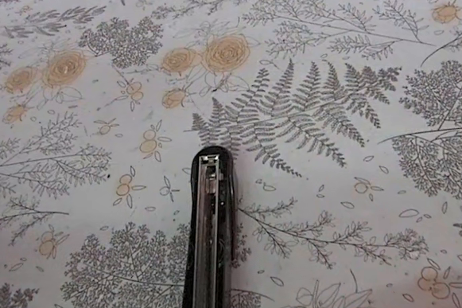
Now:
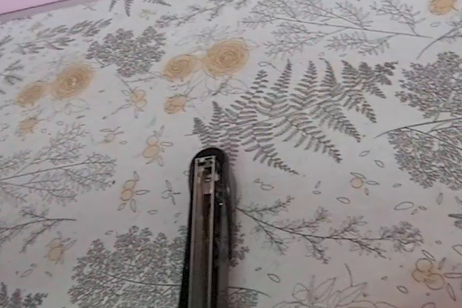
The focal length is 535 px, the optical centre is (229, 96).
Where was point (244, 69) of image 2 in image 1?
[245, 67]
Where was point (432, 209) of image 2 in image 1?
[437, 218]
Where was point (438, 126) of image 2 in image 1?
[442, 134]
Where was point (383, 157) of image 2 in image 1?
[387, 163]
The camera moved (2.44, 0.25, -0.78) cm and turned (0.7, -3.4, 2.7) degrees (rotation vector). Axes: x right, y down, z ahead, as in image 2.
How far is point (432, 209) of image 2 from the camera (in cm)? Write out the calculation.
Same point in image 1: (437, 218)
Lens distortion: small, but non-square pixels can throw off triangulation
Depth ≈ 31.4 cm
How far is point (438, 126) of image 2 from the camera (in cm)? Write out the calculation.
Same point in image 1: (442, 134)
Lens distortion: small
Corrected for the turn = (442, 134) rotated by (-0.7, 3.4, -2.7) degrees = (482, 131)
Parallax in x = 482 - 438 = 44 px
Pixels from centre = 482 - 229 = 253 px
Depth = (focal length · move right - pixels from centre · move ahead) / parallax = (535 · 2.44 - 253 · (-0.78)) / 44 = (1305.4 - (-197.34)) / 44 = 1502.74 / 44 = 34.2 cm
